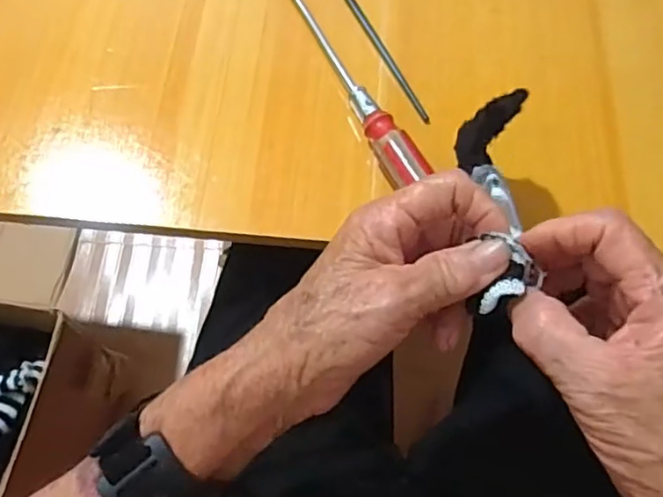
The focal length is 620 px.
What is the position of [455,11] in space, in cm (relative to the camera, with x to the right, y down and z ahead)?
(9.2, -17.7, 45.6)

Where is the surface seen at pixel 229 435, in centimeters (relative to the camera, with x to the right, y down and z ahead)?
(-4.3, 7.9, 26.8)

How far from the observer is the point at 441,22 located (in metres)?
0.45

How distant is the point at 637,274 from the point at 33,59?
0.41 m

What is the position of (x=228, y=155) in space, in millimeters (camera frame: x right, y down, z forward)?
(-67, -61, 400)

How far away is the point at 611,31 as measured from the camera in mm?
446

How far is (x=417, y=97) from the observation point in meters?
0.42

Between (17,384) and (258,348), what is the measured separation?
43.0 cm

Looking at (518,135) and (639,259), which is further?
(518,135)

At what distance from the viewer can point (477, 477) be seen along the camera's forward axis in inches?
15.40

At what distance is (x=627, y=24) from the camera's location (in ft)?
1.47

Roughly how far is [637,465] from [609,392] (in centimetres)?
2.7

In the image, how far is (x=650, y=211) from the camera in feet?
1.28

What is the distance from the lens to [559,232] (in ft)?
0.88

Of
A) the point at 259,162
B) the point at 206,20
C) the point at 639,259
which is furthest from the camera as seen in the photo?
the point at 206,20

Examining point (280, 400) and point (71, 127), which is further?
point (71, 127)

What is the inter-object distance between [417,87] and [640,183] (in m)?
0.16

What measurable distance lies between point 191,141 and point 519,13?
25.8 centimetres

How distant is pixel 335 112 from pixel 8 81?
22.9 centimetres

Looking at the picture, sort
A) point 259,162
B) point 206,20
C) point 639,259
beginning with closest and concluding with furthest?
point 639,259 → point 259,162 → point 206,20

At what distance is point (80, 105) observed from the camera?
41.6 cm

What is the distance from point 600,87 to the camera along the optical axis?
42.6 centimetres
